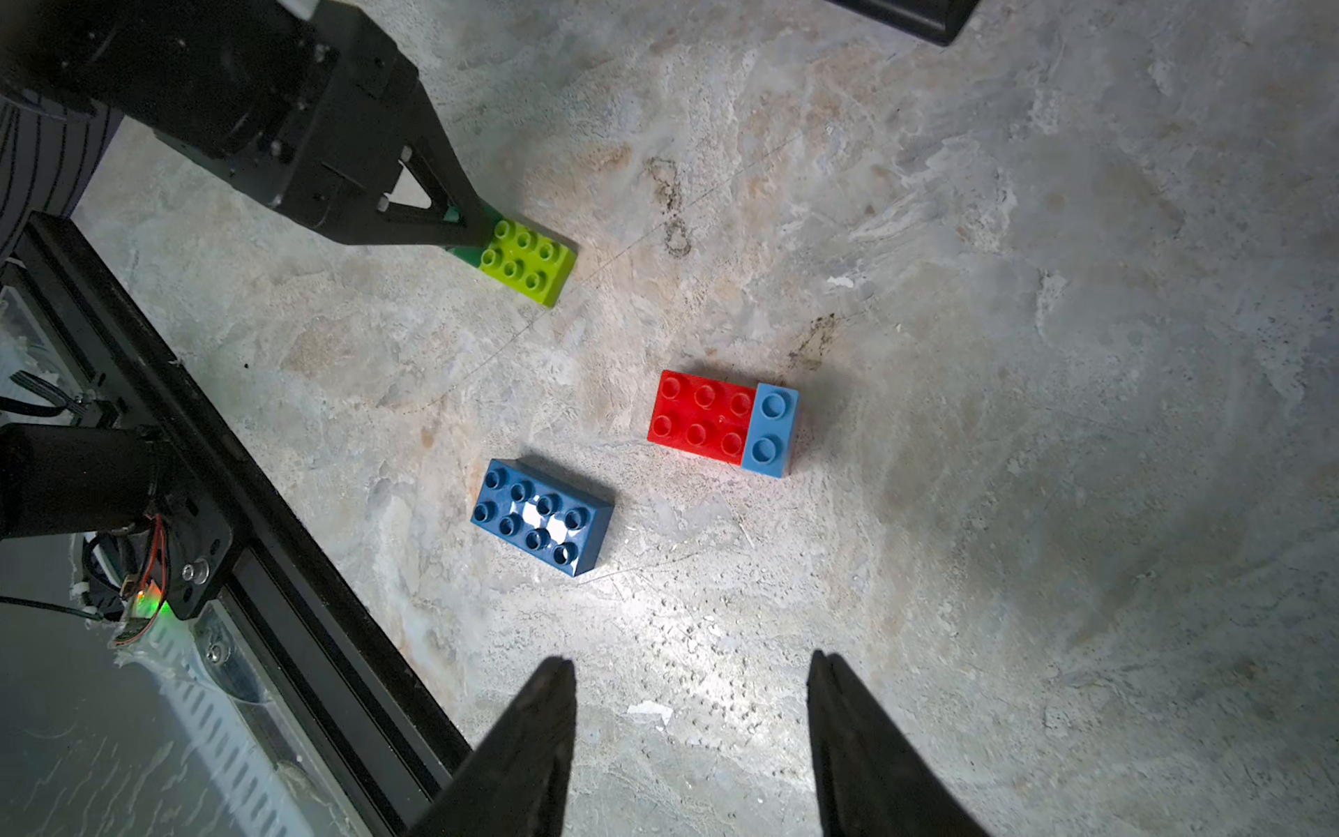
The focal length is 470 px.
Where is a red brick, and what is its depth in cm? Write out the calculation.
Position in the image: (698, 417)
Edge pixels: (693, 452), (709, 379)
Span in the image = √((709 − 693)² + (452 − 379)²) = 75 px
Actual span ≈ 3.0 cm
Distance = focal length × actual span ÷ span in the image = 470 × 3.0 ÷ 75 = 18.8 cm
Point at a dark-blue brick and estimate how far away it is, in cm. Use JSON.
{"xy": [540, 517], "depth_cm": 21.9}
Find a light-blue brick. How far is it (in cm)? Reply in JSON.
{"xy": [772, 430], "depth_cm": 17.4}
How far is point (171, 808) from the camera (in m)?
0.293
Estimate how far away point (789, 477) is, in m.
0.207
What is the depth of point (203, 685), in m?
0.295
